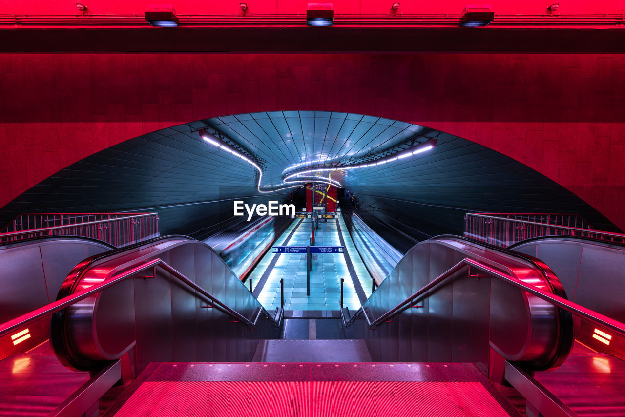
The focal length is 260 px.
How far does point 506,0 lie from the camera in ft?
14.3

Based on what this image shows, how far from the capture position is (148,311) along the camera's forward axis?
2283 millimetres

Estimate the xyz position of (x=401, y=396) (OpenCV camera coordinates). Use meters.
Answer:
(0.56, 1.20, 1.64)

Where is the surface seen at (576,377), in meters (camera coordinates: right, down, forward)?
(1.74, 1.11, 1.70)

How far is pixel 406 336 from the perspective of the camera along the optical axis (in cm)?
386

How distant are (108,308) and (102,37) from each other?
5.11 meters

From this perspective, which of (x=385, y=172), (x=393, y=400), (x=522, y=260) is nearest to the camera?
(x=393, y=400)

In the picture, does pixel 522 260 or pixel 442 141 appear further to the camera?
pixel 442 141

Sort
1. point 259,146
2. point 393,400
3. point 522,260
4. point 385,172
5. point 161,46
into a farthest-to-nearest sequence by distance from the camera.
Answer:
1. point 385,172
2. point 259,146
3. point 161,46
4. point 522,260
5. point 393,400

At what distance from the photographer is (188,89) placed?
5.33 meters

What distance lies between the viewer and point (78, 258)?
12.2ft

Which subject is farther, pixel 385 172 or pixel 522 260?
pixel 385 172

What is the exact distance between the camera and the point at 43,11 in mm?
4352

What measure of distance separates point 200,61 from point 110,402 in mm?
5723

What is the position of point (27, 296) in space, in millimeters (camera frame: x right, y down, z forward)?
(-3408, 1048, 3082)

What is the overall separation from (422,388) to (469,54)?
6.16 meters

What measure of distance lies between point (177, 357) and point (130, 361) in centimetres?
88

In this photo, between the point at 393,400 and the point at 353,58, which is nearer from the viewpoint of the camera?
the point at 393,400

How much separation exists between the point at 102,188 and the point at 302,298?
316 inches

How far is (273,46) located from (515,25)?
4.15 meters

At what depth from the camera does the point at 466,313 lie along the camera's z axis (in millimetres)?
2434

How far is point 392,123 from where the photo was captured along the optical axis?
609cm

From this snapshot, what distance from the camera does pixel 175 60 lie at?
17.4 ft
